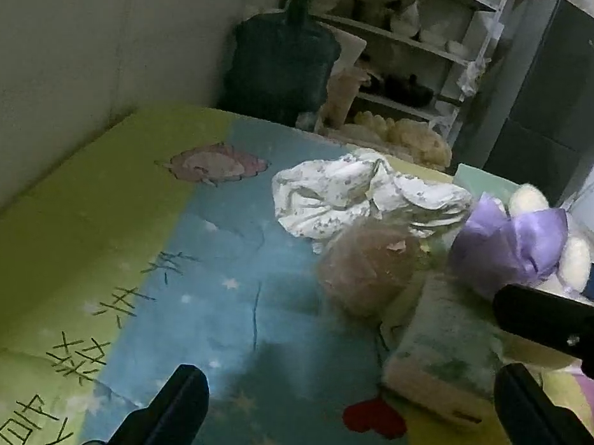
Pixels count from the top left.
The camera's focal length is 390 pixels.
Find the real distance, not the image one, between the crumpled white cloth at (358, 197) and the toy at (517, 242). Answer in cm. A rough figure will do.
8cm.
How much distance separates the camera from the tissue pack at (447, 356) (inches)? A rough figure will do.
6in.
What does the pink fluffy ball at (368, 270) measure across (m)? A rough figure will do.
0.05m.
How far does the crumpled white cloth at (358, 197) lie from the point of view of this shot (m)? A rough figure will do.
0.19m.
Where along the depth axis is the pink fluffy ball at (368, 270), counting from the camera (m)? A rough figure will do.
0.18m.
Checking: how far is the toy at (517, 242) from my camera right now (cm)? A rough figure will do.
17cm.
